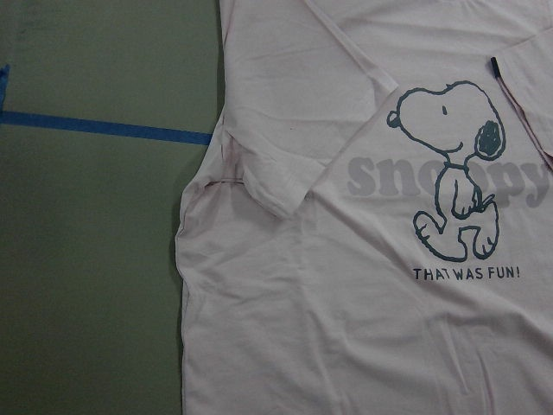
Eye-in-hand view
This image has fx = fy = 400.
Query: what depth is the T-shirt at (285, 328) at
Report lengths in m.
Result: 0.322
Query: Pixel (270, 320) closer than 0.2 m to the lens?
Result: no
